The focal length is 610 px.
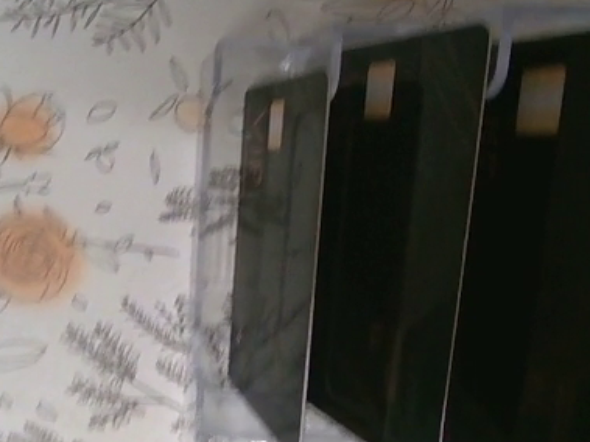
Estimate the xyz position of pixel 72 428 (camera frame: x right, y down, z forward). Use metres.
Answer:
(-0.070, 0.065, 0.181)

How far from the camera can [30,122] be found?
0.171 m

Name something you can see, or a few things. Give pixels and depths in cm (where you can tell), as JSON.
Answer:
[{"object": "clear rack", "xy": [215, 271]}, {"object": "black credit cards", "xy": [399, 238], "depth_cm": 12.4}]

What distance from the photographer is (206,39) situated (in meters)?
0.173

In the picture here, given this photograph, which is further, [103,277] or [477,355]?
[103,277]

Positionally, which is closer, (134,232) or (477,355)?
(477,355)

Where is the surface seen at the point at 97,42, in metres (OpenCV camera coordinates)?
(-0.056, -0.051, 0.170)

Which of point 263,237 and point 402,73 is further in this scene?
point 263,237

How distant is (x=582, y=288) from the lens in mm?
102

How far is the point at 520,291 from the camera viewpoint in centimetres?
11.0

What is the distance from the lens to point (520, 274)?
0.110 meters

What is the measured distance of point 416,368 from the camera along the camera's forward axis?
0.118 meters

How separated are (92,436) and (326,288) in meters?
0.095

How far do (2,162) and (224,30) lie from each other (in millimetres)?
75

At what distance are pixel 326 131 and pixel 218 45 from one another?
0.062m

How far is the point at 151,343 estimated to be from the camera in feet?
0.591

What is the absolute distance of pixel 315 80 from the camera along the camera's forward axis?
131mm

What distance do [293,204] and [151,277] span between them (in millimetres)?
60
